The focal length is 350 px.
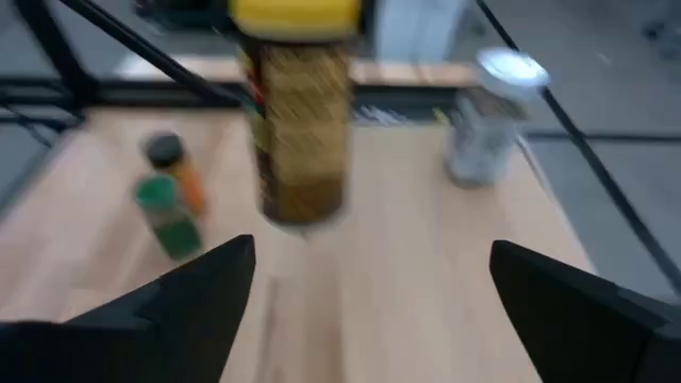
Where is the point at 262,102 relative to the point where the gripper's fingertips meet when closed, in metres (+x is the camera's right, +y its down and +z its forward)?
(-0.042, -0.055, 0.028)

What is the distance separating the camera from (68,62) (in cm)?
55.3

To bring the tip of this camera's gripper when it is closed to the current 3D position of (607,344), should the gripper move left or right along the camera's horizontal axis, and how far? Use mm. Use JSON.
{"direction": "right", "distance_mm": 41}

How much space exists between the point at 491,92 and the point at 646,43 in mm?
3279

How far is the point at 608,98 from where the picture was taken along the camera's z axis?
6.628 ft

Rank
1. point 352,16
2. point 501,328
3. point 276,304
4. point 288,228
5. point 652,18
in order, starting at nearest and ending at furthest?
point 352,16 → point 288,228 → point 501,328 → point 276,304 → point 652,18

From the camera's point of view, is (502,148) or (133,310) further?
(502,148)

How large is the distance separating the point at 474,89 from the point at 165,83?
0.594m

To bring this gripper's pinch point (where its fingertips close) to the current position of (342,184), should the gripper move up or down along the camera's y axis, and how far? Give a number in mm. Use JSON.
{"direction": "up", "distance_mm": 23}

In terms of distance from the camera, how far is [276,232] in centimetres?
45.5

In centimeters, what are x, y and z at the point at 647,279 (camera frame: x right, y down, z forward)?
(110.9, 30.9, 124.1)

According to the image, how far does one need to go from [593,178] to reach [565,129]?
0.362 metres

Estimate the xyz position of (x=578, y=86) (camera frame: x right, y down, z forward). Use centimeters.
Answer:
(145.1, -66.1, 210.0)

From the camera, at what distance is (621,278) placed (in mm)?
1237

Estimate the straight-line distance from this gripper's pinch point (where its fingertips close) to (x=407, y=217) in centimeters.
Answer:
18.7

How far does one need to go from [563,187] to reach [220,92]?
1.521 m

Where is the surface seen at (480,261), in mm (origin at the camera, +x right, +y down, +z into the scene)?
(106, 51, 264)

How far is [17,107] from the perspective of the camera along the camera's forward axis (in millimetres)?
617

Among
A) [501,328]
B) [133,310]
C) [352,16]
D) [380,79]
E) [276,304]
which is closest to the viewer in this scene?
[133,310]

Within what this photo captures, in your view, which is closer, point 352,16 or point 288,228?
point 352,16

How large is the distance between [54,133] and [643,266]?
1.792 m

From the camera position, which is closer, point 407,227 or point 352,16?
point 352,16

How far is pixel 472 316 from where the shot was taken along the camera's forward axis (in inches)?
9.23

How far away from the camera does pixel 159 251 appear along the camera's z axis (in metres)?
0.432

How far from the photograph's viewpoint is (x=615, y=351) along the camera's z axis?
6.4cm

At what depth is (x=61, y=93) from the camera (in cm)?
62.4

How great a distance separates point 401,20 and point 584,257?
1668mm
